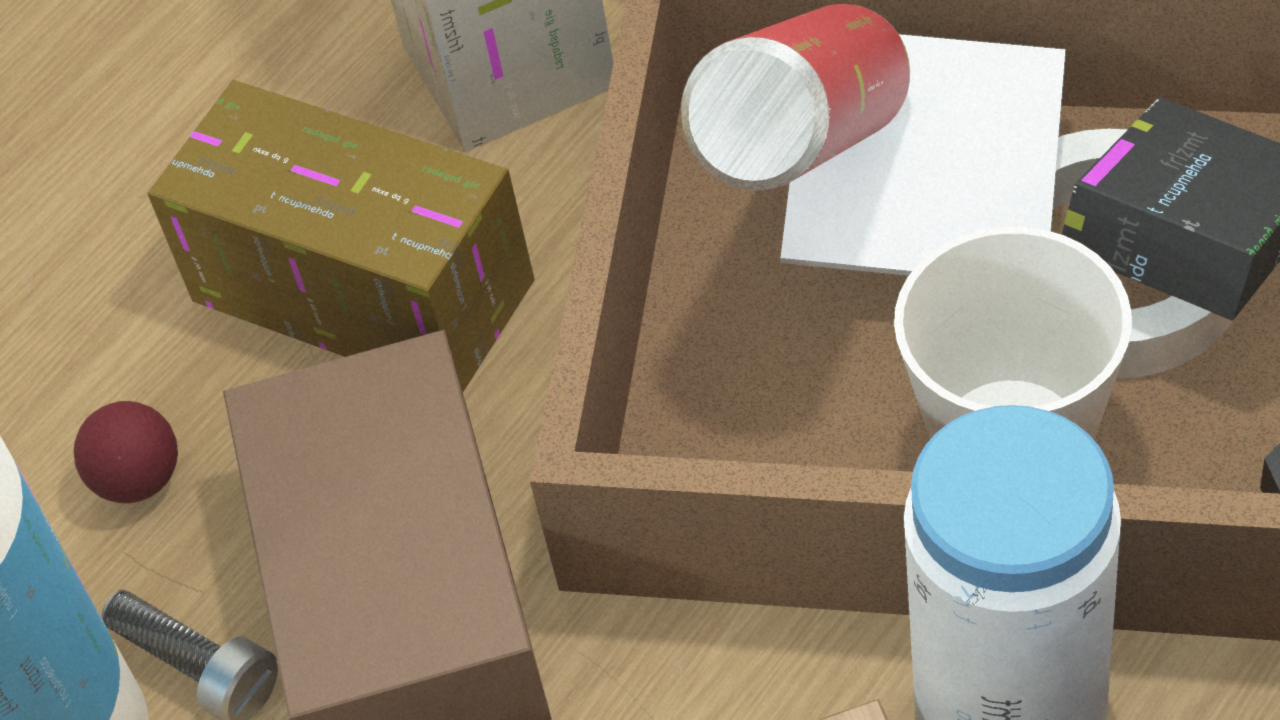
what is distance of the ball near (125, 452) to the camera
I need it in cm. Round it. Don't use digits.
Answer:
ninety-nine centimetres
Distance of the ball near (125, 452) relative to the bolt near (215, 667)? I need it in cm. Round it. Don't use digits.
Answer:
ten centimetres
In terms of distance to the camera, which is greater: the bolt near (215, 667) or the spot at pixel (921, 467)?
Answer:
the bolt near (215, 667)
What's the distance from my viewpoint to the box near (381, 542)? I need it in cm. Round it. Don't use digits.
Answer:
ninety-three centimetres
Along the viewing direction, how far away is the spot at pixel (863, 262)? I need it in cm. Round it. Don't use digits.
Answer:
one hundred centimetres
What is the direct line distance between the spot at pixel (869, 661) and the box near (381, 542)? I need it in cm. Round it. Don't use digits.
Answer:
eighteen centimetres
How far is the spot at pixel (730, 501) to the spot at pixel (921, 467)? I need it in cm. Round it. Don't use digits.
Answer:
eleven centimetres
